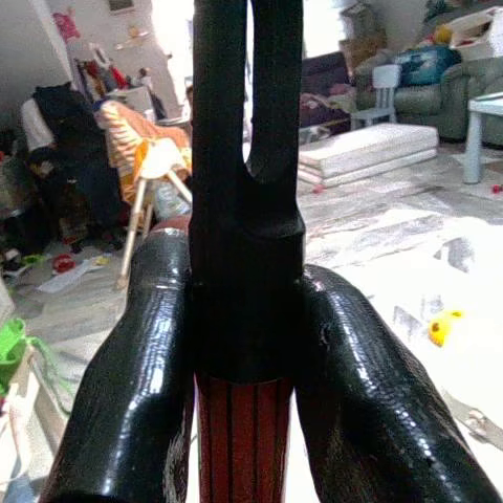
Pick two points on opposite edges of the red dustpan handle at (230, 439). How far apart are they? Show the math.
True size ≈ 1.9 cm
Endpoints: (200, 439), (287, 439)
Size in pixels = 287 − 200 = 87 px
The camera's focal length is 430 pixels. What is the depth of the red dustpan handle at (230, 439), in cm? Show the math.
Distance from the camera = focal length × true size / size in pixels = 430 × 1.9 / 87 = 9.4 cm
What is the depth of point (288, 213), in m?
0.070
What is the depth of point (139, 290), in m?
0.079
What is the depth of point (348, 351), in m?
0.063
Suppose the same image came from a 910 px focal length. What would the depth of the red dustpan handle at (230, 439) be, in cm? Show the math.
Distance from the camera = focal length × true size / size in pixels = 910 × 1.9 / 87 = 19.9 cm
